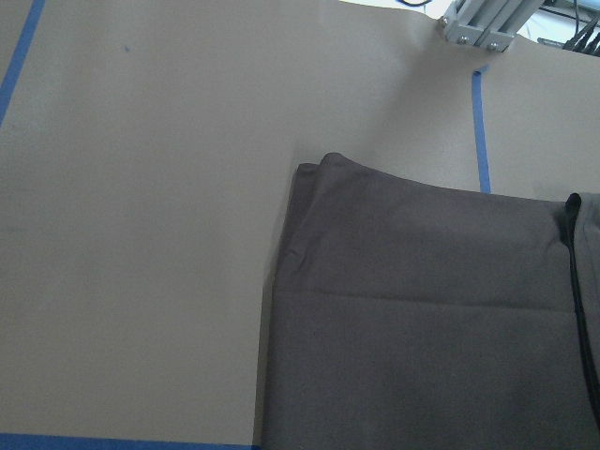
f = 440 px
Question: How far away does the surface at (39,325) sit from the point where this was shot? Spell it out.
Answer: Twenty-eight centimetres

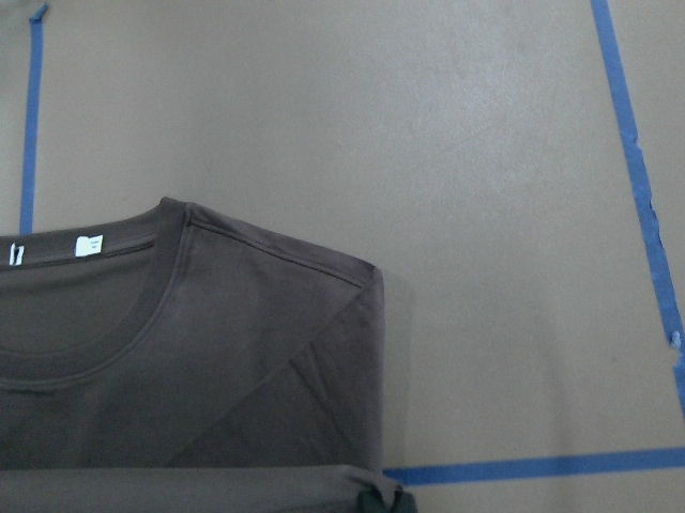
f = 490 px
Question: How far away does the surface at (595,306) sit from the point where this was shot? Spell it out.
Answer: Twenty-eight centimetres

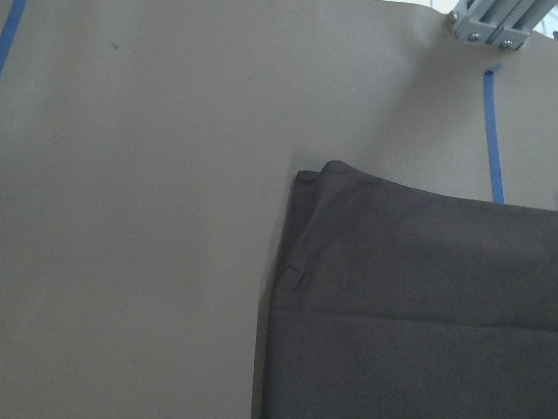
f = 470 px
Question: How far away does the surface at (97,77) sit from the point where this was shot? Spell it out.
Answer: Thirty-six centimetres

